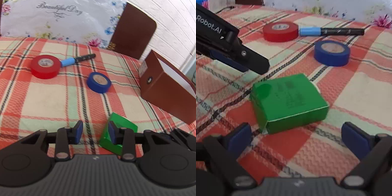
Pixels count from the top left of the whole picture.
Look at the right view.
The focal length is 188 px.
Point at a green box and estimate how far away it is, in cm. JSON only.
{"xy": [290, 101], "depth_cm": 16.6}
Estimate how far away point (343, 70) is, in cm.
25.0
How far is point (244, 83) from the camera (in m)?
0.221
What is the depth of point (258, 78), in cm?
23.1
